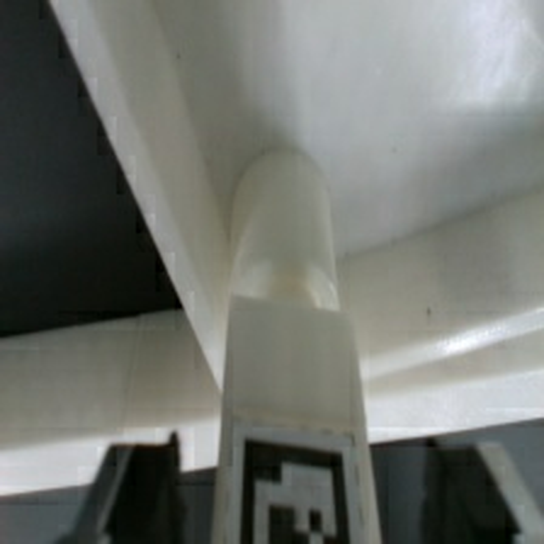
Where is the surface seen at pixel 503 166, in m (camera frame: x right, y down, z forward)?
(0.073, -0.018, 0.123)

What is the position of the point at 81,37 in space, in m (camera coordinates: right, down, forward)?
(-0.035, -0.024, 0.070)

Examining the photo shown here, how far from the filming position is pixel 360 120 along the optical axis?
0.371 feet

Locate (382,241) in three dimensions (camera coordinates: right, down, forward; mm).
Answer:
(38, -5, 136)

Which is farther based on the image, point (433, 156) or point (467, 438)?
point (467, 438)

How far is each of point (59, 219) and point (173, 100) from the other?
0.191 ft

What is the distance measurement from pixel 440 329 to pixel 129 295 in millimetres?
112

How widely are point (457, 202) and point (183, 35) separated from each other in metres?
0.092

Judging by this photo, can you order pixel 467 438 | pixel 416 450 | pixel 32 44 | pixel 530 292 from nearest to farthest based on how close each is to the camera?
pixel 32 44
pixel 530 292
pixel 467 438
pixel 416 450

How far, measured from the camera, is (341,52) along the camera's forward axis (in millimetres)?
103

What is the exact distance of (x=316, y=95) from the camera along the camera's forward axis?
0.109 m

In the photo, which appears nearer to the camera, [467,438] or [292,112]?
[292,112]

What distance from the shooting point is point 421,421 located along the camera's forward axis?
13.6 cm

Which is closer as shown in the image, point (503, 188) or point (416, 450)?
point (503, 188)

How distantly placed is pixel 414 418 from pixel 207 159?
0.286 feet

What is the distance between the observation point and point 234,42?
0.101 metres

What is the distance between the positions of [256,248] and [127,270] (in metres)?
0.063

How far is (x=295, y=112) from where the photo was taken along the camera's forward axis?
111 mm

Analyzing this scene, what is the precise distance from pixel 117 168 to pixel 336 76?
0.229 feet

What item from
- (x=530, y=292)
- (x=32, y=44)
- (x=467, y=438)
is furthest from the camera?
(x=467, y=438)

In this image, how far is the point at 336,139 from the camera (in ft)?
0.379

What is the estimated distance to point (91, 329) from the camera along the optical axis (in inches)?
6.08

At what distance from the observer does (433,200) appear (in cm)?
12.8
